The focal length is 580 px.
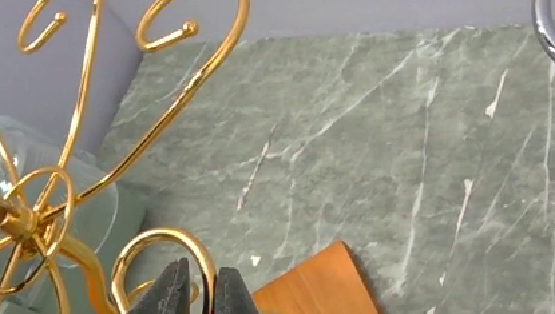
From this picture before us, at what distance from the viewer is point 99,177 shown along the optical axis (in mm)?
593

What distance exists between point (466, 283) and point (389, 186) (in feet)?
0.375

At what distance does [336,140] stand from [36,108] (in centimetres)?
41.6

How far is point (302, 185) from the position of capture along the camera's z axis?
583 millimetres

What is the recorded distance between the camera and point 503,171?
0.488m

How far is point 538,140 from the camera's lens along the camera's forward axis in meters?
0.487

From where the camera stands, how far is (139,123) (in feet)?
2.522

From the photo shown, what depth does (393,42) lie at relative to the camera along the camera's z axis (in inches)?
24.29

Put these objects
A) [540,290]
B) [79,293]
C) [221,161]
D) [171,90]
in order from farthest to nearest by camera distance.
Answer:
[171,90] > [221,161] > [79,293] > [540,290]

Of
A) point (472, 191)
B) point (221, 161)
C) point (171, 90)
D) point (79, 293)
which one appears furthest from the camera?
point (171, 90)

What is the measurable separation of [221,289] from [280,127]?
517 mm

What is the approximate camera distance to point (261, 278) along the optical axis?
550mm

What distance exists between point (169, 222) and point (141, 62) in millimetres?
320

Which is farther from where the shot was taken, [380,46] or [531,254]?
[380,46]

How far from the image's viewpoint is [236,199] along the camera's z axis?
617mm

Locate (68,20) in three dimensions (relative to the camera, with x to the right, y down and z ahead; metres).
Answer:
(-0.284, -0.184, 0.780)

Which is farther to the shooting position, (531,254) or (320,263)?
(320,263)

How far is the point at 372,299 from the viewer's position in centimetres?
47.4

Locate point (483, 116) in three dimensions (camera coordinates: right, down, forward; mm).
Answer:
(176, -33, 522)

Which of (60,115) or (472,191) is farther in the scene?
(60,115)

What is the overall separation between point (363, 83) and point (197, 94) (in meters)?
0.227

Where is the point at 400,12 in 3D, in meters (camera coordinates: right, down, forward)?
(0.120, -0.142, 0.604)

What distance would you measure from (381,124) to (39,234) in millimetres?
401
